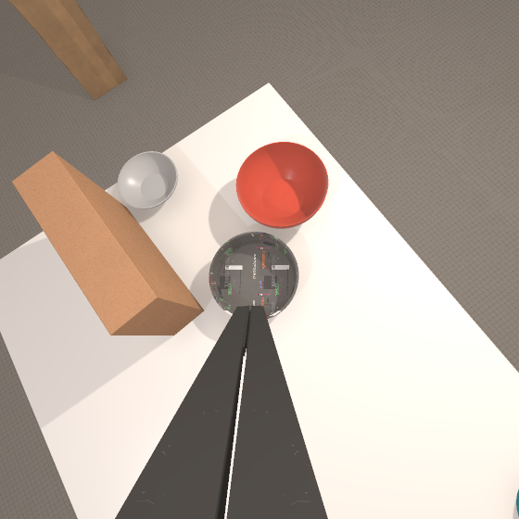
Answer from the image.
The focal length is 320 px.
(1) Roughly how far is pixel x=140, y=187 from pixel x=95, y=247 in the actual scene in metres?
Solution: About 0.241 meters
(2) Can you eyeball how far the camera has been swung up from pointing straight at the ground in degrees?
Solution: About 15°
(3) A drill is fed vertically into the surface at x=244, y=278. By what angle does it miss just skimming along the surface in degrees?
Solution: About 90°
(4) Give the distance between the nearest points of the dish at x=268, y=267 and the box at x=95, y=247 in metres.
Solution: About 0.029 meters
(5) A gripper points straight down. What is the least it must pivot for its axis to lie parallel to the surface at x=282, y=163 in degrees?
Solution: About 42°
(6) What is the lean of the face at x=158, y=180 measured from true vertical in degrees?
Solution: About 89°
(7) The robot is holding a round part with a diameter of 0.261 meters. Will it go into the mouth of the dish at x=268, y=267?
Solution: No
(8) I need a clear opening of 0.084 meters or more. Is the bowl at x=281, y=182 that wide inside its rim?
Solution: Yes
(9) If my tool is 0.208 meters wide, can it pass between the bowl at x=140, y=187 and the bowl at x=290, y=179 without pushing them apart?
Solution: No
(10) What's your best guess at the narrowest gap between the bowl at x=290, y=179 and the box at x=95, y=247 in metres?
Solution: About 0.144 meters
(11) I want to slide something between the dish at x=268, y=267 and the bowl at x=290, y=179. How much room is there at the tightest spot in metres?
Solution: About 0.010 meters
